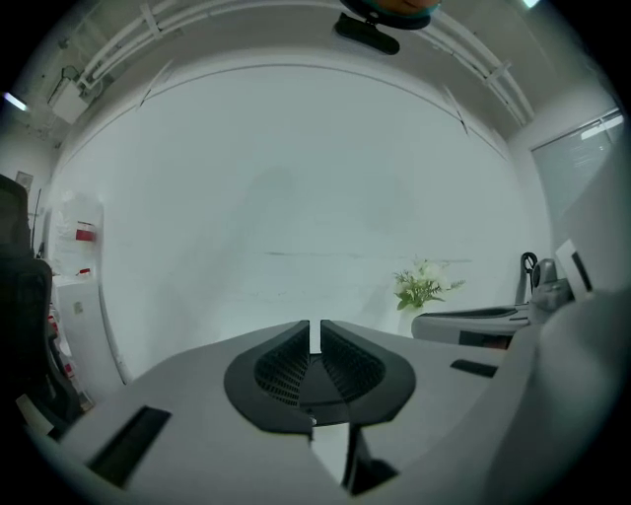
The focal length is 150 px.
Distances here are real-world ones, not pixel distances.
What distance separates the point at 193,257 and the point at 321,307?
476mm

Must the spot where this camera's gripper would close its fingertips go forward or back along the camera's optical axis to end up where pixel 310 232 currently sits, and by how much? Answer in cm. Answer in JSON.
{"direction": "forward", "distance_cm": 37.2}

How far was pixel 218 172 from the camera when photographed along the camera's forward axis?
449mm

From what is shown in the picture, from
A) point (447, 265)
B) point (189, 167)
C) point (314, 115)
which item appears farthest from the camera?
point (447, 265)

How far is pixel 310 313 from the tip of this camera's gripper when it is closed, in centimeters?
39.7

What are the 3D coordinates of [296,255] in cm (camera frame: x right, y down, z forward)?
(-6.2, 1.4, 47.5)

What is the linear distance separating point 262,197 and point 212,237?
21.7 centimetres

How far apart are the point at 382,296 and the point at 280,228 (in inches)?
16.97

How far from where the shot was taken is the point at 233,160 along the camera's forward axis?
456mm

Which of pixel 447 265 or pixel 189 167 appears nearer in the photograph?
pixel 189 167

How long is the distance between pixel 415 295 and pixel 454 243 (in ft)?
1.59

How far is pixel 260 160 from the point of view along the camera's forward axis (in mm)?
468

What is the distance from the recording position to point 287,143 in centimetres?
48.0

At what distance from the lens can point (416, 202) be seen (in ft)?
1.76

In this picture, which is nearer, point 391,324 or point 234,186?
point 234,186

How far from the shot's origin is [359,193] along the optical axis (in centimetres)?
50.6

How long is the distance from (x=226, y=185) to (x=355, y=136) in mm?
538

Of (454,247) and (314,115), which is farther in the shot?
(454,247)

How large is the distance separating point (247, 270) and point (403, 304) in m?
0.47

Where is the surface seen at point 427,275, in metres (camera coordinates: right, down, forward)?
(0.280, 0.060, 0.321)

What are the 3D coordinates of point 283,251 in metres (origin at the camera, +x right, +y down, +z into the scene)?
(-0.103, -0.002, 0.471)

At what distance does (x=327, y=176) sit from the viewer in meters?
0.49

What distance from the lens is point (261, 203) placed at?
0.47 m

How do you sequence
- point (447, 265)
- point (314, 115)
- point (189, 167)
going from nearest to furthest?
point (189, 167), point (314, 115), point (447, 265)

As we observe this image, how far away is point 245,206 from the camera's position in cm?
45.9

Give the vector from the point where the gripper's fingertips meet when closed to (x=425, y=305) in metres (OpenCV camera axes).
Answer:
(0.303, 0.099, 0.243)

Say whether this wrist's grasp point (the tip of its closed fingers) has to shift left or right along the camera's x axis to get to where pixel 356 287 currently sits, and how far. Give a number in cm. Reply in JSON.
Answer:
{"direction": "right", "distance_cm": 13.3}
